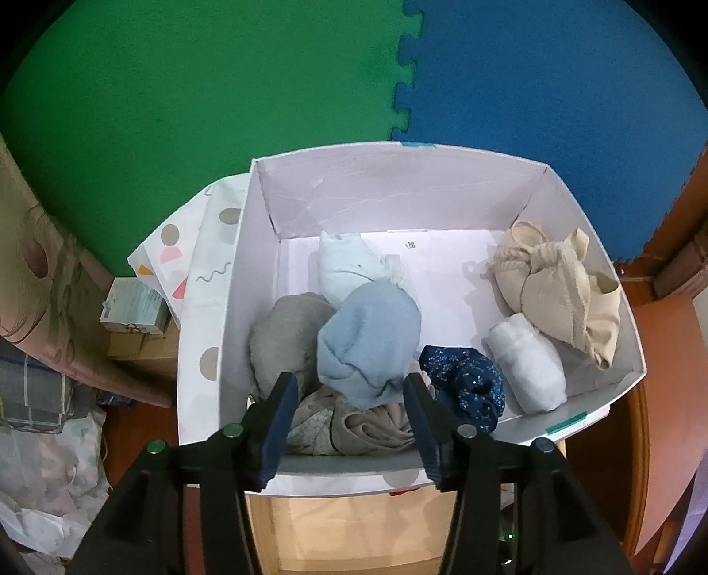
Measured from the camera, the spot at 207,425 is 19.3 cm away.
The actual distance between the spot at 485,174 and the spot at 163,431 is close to 85.1 cm.
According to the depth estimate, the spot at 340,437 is 12.9 cm from the camera.
